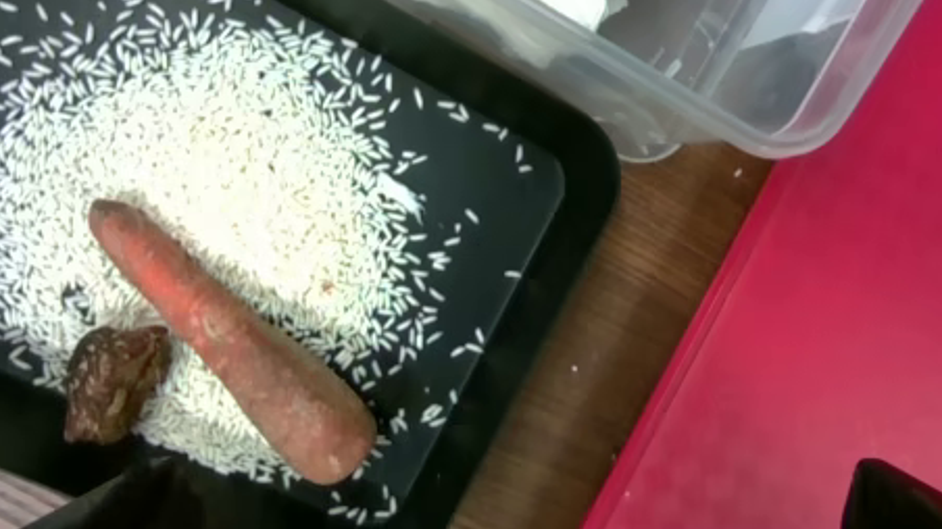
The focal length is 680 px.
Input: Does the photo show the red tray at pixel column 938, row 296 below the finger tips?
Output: no
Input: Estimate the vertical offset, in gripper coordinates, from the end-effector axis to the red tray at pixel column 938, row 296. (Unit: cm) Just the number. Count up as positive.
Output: -7.4
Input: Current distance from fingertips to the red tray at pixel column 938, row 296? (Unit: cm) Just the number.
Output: 27.2
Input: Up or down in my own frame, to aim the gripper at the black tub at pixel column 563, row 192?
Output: down
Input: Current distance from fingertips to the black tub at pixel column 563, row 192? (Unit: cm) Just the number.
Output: 18.0
